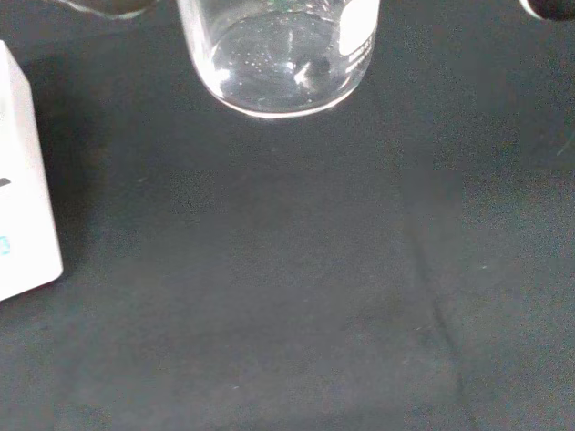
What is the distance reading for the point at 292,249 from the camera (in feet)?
1.229

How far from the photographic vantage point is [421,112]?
1.457ft

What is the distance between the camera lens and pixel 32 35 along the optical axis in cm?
56.8

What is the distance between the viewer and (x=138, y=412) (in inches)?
12.47

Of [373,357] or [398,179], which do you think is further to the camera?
[398,179]

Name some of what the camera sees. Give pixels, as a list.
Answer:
- beaker (278, 59)

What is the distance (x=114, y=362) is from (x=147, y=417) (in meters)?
0.042

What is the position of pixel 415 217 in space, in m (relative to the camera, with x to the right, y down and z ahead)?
(0.088, 0.001, 0.381)

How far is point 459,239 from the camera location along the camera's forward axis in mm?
366

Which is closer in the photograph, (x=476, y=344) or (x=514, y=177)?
(x=476, y=344)

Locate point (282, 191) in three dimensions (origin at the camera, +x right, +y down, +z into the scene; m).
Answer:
(-0.004, -0.017, 0.407)

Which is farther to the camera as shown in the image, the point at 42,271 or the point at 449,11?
the point at 449,11

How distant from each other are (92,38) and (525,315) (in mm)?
464

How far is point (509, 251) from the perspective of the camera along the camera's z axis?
357 mm

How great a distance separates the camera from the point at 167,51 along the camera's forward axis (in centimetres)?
52.9

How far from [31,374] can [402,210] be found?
0.258m

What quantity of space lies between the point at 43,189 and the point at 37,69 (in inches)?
7.41

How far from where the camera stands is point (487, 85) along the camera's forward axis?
0.456m
